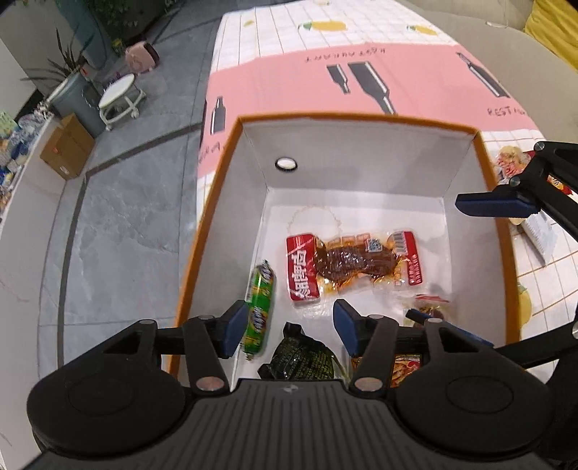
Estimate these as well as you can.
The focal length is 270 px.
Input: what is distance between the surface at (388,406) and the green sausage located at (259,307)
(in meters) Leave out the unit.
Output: 0.201
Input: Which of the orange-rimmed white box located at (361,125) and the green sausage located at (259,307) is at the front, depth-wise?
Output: orange-rimmed white box
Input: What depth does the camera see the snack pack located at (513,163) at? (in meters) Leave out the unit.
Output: 0.230
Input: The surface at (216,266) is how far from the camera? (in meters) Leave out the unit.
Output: 0.197
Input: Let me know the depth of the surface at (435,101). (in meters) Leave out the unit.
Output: 0.345
